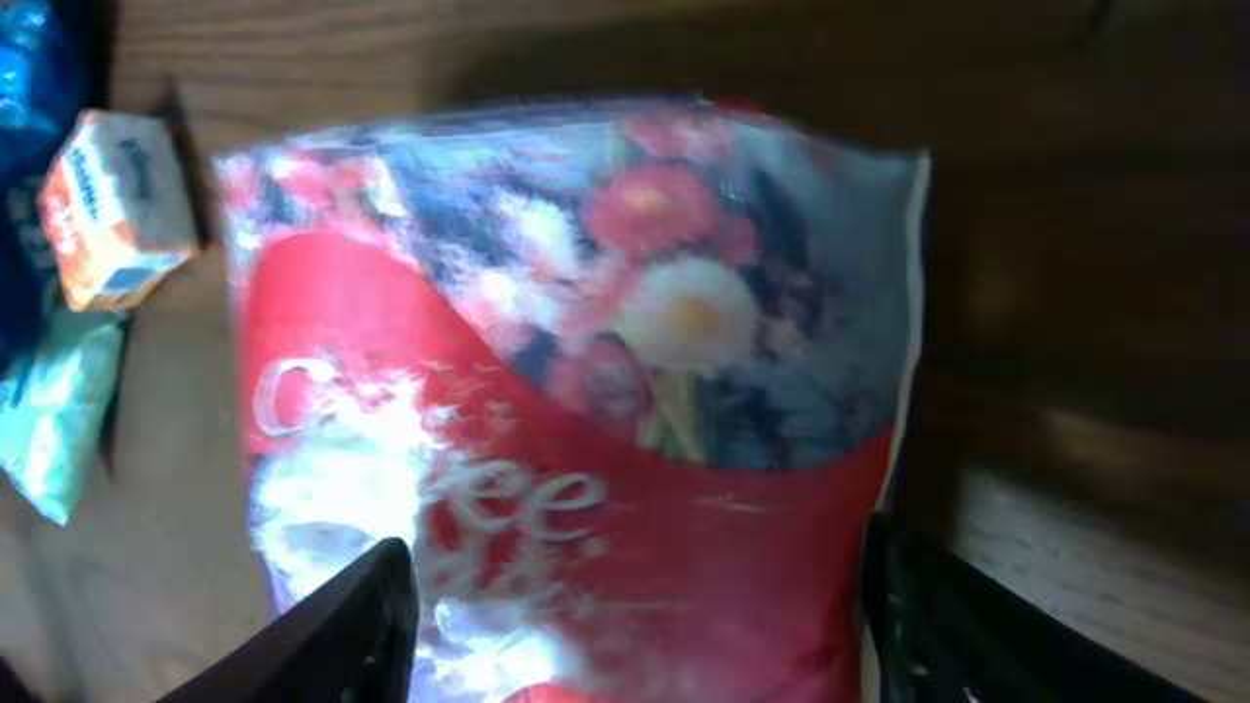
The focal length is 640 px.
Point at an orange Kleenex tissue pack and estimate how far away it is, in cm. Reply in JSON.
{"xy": [114, 207], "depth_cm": 21.3}
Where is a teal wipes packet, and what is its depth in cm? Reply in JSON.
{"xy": [59, 379], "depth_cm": 28.0}
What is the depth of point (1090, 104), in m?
0.091
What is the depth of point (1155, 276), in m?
0.090
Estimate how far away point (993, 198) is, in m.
0.099
